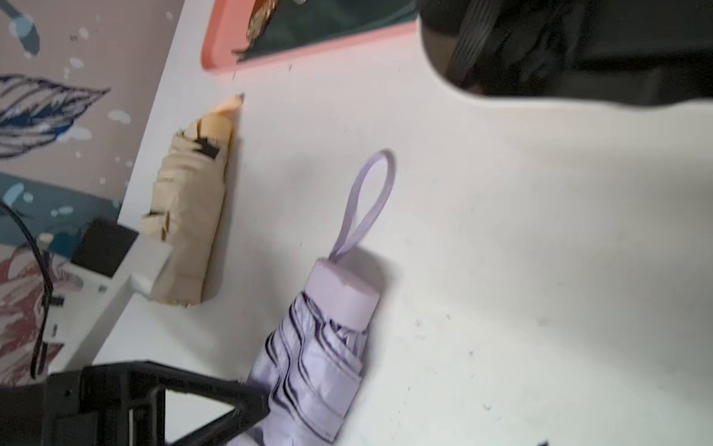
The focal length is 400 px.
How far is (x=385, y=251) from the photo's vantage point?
10.09 inches

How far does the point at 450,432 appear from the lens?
201mm

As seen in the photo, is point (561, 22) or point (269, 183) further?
point (269, 183)

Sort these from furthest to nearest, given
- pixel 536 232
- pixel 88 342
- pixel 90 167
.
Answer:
pixel 90 167 → pixel 88 342 → pixel 536 232

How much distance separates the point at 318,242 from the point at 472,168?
0.414ft

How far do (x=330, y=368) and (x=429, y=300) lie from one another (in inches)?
2.74

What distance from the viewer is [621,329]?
16.2 cm

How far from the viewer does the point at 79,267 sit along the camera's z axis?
25.3 cm

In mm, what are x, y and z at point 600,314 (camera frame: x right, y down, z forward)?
(110, 38, 168)

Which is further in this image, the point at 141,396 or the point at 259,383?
the point at 259,383

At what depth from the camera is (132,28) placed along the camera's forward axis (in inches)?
24.50

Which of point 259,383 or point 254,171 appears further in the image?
point 254,171

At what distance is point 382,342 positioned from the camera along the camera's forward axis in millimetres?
242

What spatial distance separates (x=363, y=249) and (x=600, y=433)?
0.162 metres

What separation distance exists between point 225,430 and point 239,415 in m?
0.010

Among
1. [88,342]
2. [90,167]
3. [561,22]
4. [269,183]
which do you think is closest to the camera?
[561,22]

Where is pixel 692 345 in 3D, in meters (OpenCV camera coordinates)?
(0.133, 0.045, 0.144)

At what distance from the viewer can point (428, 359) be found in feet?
0.718

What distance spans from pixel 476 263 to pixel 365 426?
11.3 centimetres

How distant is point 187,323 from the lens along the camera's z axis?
39.4 cm

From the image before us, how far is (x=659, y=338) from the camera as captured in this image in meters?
0.152

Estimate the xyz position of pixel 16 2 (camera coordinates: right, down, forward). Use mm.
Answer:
(-408, -248, 539)

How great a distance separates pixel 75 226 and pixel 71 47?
8.84 inches
